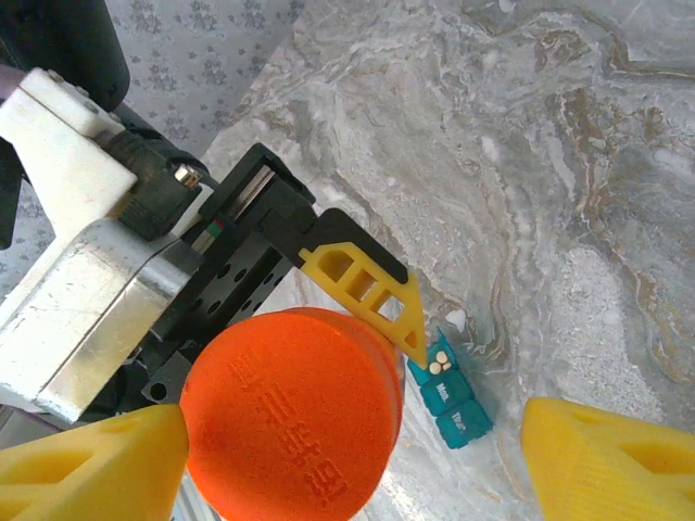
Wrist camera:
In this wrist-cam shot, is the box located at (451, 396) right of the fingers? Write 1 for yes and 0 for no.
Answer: 1
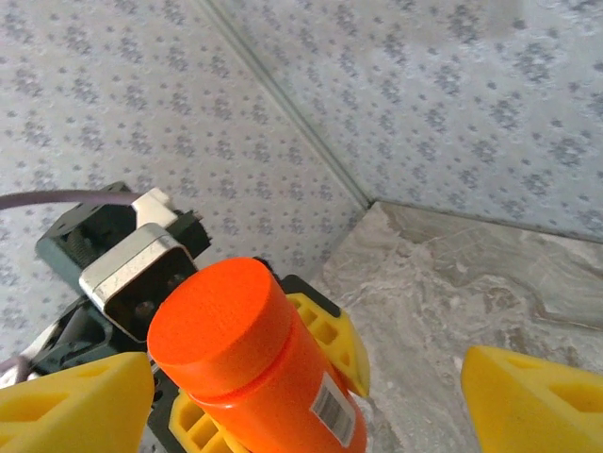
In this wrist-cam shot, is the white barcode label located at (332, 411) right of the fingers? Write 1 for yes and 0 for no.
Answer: 1
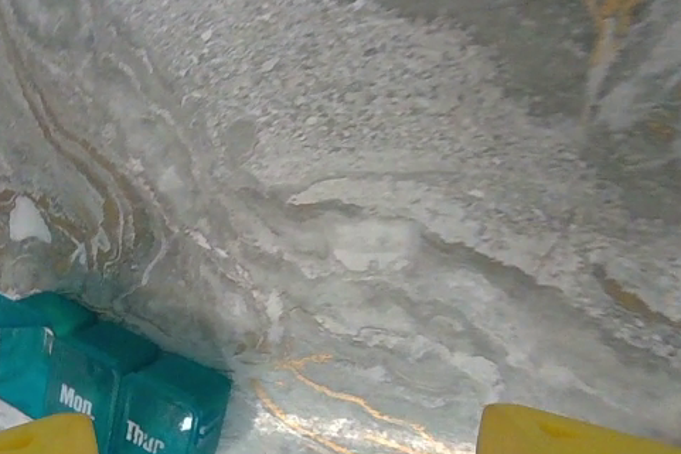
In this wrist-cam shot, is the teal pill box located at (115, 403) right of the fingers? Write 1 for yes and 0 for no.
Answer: 0
